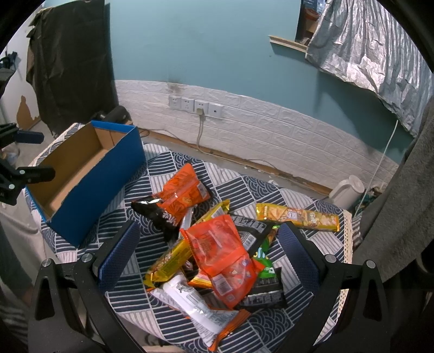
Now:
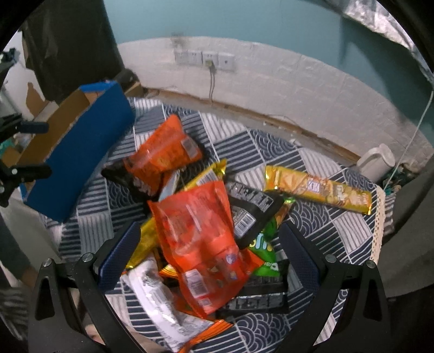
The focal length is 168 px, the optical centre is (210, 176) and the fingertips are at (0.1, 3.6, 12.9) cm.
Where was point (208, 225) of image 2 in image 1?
[227, 243]
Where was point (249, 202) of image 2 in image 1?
[250, 227]
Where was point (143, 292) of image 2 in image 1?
[181, 297]
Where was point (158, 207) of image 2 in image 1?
[188, 233]
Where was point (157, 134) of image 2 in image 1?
[177, 178]
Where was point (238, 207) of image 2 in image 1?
[242, 231]
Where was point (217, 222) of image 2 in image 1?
[232, 241]
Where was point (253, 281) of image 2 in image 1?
[257, 283]
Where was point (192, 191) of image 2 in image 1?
[211, 221]
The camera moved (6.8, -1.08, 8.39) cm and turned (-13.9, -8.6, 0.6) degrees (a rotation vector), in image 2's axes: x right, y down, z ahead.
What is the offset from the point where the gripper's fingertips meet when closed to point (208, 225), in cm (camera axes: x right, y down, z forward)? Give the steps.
In image 1: (227, 243)
Lens distortion: small
Without the rotation = (227, 243) rotated by (13.9, 8.6, -0.6) degrees = (252, 200)
Parallax in x = 252 - 208 = 44 px
Pixels from centre = 252 - 210 = 42 px
Depth = (focal length * move right - pixels from centre * move ahead) / parallax = (168 * 6.8 - 42 * 8.39) / 44 = (1142.4 - 352.38) / 44 = 790.02 / 44 = 18.0 cm
Right of the camera ≈ -0.2 cm
Down from the camera ≈ 5.4 cm
Offset = (right, down, depth) - fingertips = (-0.2, 5.4, 18.0) - (0.1, 3.6, 12.9) = (-0.3, 1.8, 5.1) cm
Would closing now pinch that exact spot? no
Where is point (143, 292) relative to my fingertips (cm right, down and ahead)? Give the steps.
In image 1: (181, 297)
Lens distortion: too large to triangulate
Depth ≈ 14.6 cm
Right of the camera ≈ -7.6 cm
Down from the camera ≈ 13.3 cm
Offset = (right, down, depth) - fingertips = (-7.6, 13.3, 14.6) - (0.1, 3.6, 12.9) = (-7.7, 9.7, 1.7) cm
Would closing now pinch that exact spot? no
